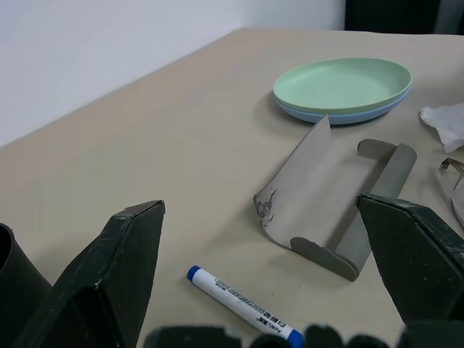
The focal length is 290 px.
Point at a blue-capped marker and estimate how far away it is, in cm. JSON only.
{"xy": [247, 309], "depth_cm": 19.3}
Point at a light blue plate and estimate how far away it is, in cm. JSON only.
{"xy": [358, 117], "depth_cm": 34.9}
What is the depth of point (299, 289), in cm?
21.2
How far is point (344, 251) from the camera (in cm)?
20.5
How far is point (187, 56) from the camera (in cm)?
68.3
